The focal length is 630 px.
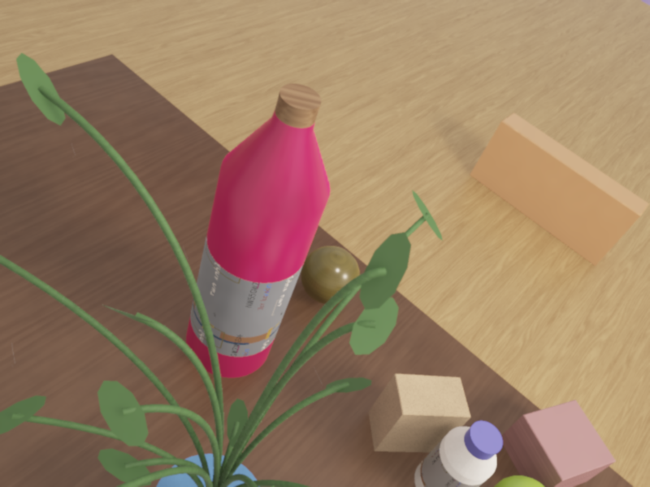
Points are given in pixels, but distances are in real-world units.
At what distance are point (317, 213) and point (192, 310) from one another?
19.1cm

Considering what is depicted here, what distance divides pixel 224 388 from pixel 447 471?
0.736 feet

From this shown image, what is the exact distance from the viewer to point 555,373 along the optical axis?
1.825 meters

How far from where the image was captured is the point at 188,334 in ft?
2.052

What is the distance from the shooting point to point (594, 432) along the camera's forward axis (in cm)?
64.0

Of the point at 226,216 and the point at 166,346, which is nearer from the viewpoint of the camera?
the point at 226,216

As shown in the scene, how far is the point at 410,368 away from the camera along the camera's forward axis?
697 mm

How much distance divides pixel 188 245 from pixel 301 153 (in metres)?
0.317

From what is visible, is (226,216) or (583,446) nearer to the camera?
(226,216)

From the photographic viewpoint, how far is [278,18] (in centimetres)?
277.0

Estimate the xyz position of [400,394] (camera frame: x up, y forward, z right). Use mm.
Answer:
(-138, 576, 70)

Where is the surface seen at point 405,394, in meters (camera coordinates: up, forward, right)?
(-0.138, 0.577, 0.074)

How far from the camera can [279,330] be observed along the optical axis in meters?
0.683

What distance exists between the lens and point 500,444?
540 mm

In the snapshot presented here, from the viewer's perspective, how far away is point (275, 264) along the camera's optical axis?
1.656ft

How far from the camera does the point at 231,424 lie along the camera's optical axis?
1.445 feet

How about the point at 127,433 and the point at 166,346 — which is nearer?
the point at 127,433

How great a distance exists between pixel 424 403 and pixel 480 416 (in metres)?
0.136

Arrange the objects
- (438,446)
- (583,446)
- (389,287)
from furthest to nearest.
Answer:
1. (583,446)
2. (438,446)
3. (389,287)

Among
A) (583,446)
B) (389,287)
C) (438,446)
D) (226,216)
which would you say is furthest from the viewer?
(583,446)

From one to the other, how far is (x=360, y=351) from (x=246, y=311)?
0.275 m

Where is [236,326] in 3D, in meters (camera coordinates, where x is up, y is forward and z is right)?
(-0.075, 0.564, -0.080)

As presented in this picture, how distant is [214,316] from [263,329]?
0.155ft
